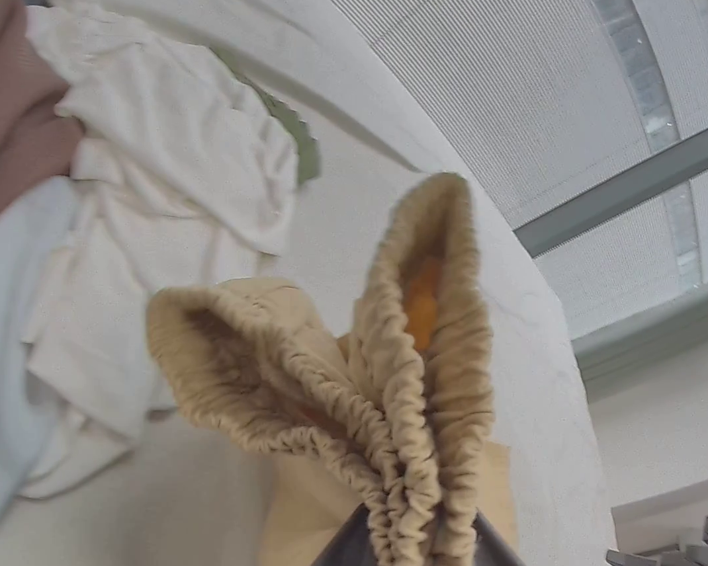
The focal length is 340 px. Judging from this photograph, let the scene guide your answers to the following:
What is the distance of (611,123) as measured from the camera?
1.022 m

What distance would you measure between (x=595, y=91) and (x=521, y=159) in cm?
38.2

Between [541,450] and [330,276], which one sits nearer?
[330,276]

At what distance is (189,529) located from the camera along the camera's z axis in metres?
0.142

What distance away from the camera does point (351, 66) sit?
628 millimetres

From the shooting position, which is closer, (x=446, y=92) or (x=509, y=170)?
(x=446, y=92)

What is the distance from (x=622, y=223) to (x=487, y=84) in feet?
2.684

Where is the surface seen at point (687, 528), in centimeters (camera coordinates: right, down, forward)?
(196.2, 145.2, 110.4)

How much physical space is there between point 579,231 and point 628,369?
1005 mm

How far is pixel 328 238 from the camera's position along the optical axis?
1.108ft

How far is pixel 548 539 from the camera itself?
14.41 inches

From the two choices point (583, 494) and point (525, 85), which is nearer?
point (583, 494)

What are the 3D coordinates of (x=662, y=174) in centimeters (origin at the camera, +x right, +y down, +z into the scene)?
(118.1, -47.0, 99.2)

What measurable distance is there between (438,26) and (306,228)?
104.3cm

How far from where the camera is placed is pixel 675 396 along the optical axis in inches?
50.74

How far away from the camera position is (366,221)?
40.6 centimetres

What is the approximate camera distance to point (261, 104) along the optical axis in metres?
0.289

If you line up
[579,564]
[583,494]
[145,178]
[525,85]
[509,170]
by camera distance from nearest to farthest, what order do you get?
[145,178] < [579,564] < [583,494] < [525,85] < [509,170]

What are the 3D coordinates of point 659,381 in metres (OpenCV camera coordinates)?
(1.703, 0.524, 1.396)

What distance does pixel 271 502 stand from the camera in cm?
17.8

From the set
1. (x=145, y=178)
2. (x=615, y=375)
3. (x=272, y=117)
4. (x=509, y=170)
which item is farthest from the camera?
(x=615, y=375)

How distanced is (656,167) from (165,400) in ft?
5.406

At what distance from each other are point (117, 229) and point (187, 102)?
103mm
